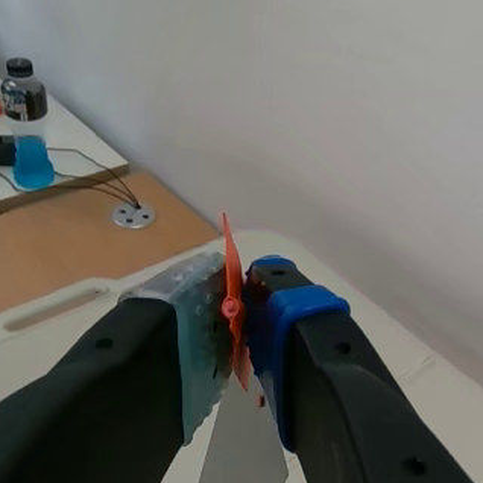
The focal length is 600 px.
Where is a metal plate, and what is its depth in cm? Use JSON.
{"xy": [129, 217], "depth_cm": 104.1}
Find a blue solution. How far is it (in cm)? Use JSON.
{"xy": [32, 164], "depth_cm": 104.2}
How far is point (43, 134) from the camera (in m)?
1.039
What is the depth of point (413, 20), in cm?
64.1
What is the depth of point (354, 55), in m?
0.715
